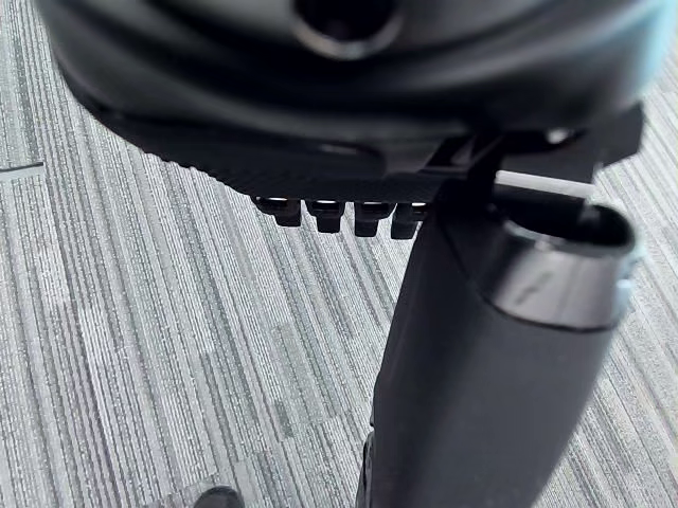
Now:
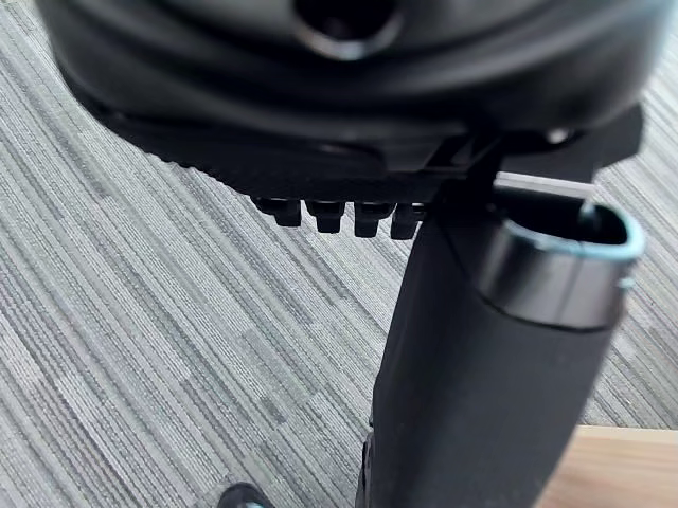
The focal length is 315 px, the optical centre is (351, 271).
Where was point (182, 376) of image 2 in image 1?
[204, 348]
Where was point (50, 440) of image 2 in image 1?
[49, 370]
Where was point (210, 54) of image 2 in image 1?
on the gripper
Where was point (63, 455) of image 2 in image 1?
[56, 390]
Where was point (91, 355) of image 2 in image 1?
[124, 295]
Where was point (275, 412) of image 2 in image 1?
[286, 422]
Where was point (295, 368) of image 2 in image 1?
[320, 381]
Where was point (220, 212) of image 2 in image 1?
hidden
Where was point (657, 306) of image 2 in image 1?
out of view
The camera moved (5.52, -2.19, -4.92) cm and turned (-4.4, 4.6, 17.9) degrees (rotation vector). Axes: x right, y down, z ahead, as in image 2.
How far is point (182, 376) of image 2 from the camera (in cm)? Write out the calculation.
In image 1: (204, 348)
Lens distortion: small
Without the rotation = (204, 348) rotated by (4.4, -4.6, -17.9) degrees = (204, 371)
Parallax in x = 204 - 182 = 22 px
Pixels from centre = 204 - 351 = -147 px
Depth = (focal length * move right - pixels from centre * move ahead) / parallax = (315 * 5.52 - (-147) * (-4.92)) / 22 = (1738.8 - 723.24) / 22 = 1015.56 / 22 = 46.2 cm
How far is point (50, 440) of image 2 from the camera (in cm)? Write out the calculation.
In image 1: (49, 370)
Lens distortion: small
Without the rotation = (49, 370) rotated by (4.4, -4.6, -17.9) degrees = (53, 446)
Parallax in y = 446 - 440 = 6 px, too small to triangulate
Estimated depth: about 40.6 cm
